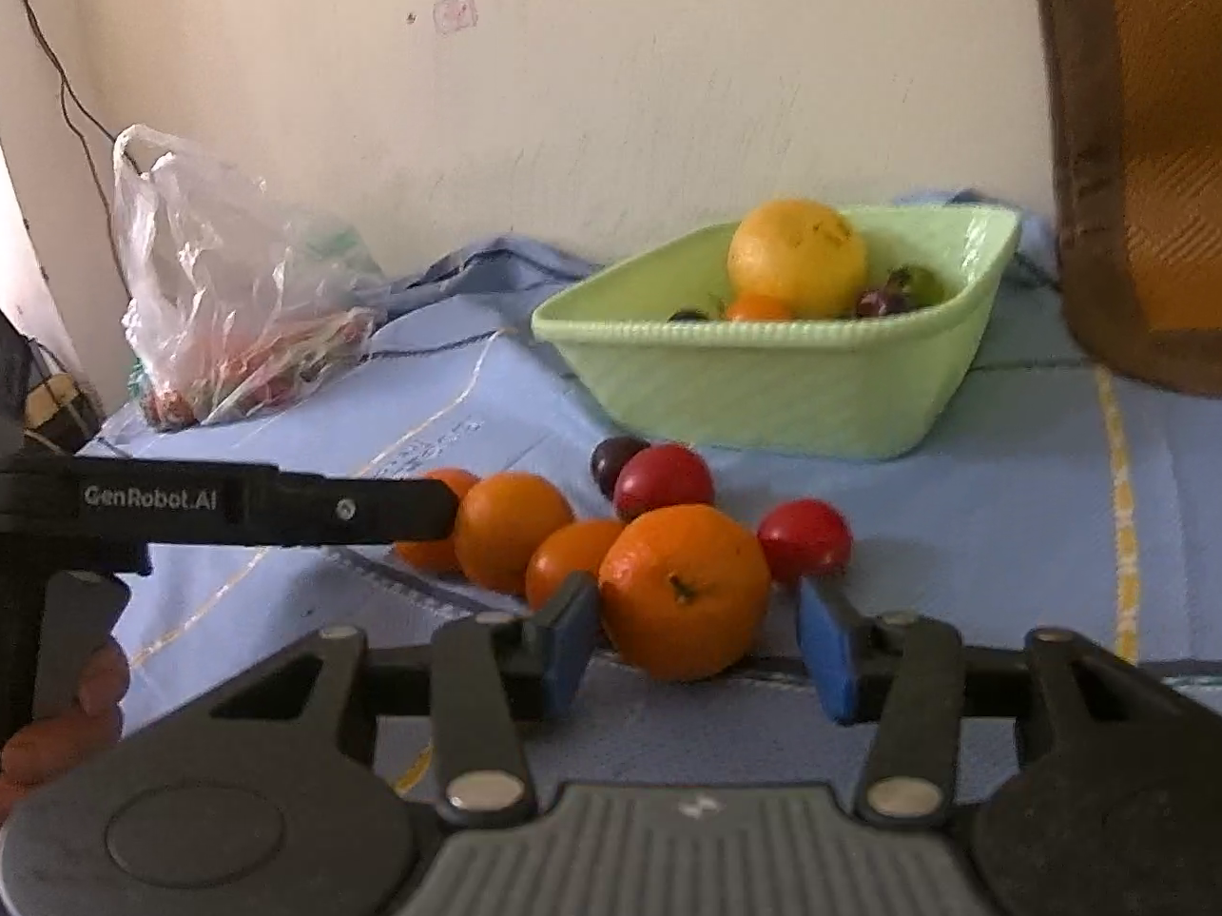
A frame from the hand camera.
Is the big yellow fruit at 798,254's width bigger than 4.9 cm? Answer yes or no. Yes.
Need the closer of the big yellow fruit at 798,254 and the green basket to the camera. The green basket.
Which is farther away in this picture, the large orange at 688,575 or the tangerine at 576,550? The tangerine.
